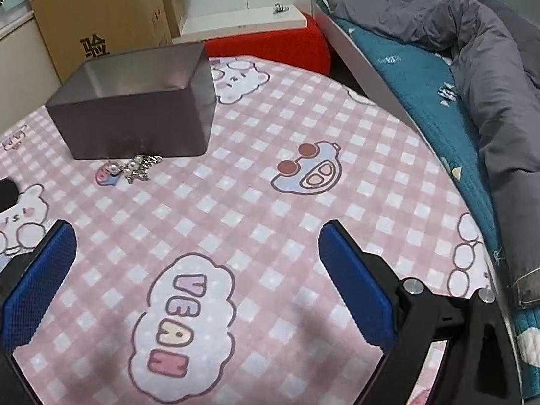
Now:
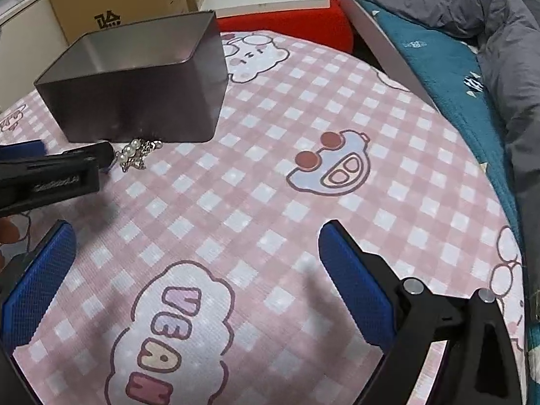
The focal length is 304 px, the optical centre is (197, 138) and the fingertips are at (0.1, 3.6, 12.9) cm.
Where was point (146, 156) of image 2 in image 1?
[148, 169]
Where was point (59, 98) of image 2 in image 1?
[66, 119]
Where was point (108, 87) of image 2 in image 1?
[111, 110]
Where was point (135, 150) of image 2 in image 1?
[139, 164]
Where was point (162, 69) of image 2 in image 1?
[161, 94]
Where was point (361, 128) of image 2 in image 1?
[333, 138]
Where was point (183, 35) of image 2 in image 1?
[178, 63]
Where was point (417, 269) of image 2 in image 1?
[385, 250]
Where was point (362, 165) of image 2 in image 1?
[334, 169]
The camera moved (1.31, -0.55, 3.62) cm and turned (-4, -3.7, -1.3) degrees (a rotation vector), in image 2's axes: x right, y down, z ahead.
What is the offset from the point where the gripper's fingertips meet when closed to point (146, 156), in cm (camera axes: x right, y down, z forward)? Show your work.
Match in image 1: (148, 169)
Lens distortion: small
Corrected for the turn = (148, 169) rotated by (4, 3.7, 1.3) degrees = (168, 147)
Disparity in x = 168 - 146 = 22 px
Pixels from centre = 168 - 197 = -29 px
Depth = (focal length × move right - pixels from centre × move ahead) / disparity = (304 × 1.31 - (-29) × 3.62) / 22 = (398.24 - (-104.98)) / 22 = 503.22 / 22 = 22.9 cm
Right of the camera = (x - centre x) × depth / focal length = (146 - 197) × 22.9 / 304 = -3.8 cm
Down from the camera = (y - centre y) × depth / focal length = (156 - 138) × 22.9 / 304 = 1.4 cm
Offset = (right, down, depth) - fingertips = (-3.8, 1.4, 22.9) - (0.1, 3.6, 12.9) = (-3.9, -2.2, 10.0) cm
Is that point where the fingertips would close? no
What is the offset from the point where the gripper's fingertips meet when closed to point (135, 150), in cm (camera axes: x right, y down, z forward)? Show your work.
Match in image 1: (139, 164)
Lens distortion: small
Corrected for the turn = (139, 164) rotated by (4, 3.7, 1.3) degrees = (159, 141)
Disparity in x = 159 - 135 = 24 px
Pixels from centre = 159 - 197 = -38 px
Depth = (focal length × move right - pixels from centre × move ahead) / disparity = (304 × 1.31 - (-38) × 3.62) / 24 = (398.24 - (-137.56)) / 24 = 535.8 / 24 = 22.3 cm
Right of the camera = (x - centre x) × depth / focal length = (135 - 197) × 22.3 / 304 = -4.5 cm
Down from the camera = (y - centre y) × depth / focal length = (150 - 138) × 22.3 / 304 = 0.9 cm
Offset = (right, down, depth) - fingertips = (-4.5, 0.9, 22.3) - (0.1, 3.6, 12.9) = (-4.6, -2.7, 9.4) cm
Is that point where the fingertips would close? no
